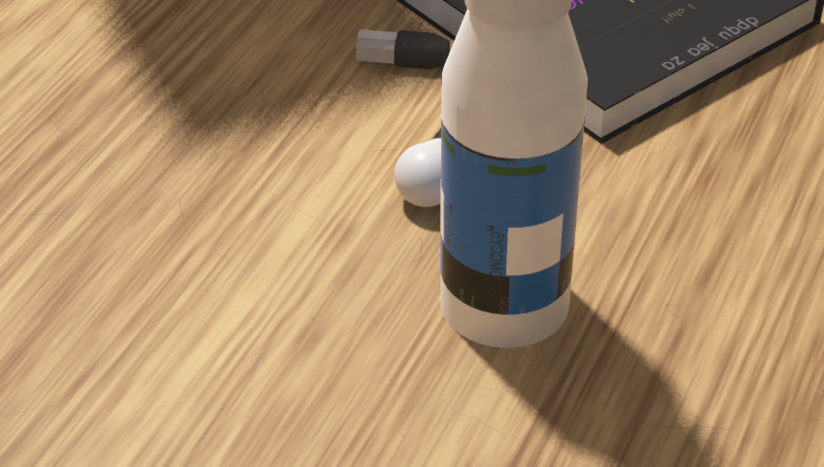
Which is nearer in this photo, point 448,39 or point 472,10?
point 472,10

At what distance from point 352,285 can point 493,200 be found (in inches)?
3.18

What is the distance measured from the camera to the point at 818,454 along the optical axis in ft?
1.576

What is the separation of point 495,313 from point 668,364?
57 millimetres

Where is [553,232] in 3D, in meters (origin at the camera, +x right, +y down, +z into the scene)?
(0.043, 0.000, 0.486)

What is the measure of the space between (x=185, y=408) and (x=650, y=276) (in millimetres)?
160

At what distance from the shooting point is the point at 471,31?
0.449 meters

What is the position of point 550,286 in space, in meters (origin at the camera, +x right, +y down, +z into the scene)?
(0.043, 0.016, 0.501)

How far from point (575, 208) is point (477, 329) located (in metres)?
0.052

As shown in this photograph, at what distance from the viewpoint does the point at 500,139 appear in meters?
0.457

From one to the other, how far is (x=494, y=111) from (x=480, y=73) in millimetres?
11

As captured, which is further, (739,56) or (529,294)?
(739,56)

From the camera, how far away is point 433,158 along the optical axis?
0.551m

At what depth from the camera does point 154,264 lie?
54.4 cm

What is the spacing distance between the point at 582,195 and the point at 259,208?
0.373 ft

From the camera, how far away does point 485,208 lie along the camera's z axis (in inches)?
18.75

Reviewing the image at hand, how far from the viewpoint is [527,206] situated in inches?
18.66

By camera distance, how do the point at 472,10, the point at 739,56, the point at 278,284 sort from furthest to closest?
the point at 739,56
the point at 278,284
the point at 472,10

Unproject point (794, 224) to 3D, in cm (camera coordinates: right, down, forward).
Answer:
(13.2, -0.3, 55.7)

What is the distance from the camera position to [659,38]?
0.611 m

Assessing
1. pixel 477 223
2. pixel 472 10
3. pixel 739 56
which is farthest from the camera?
pixel 739 56

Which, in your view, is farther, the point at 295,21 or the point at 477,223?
the point at 295,21

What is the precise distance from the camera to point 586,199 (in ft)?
1.860
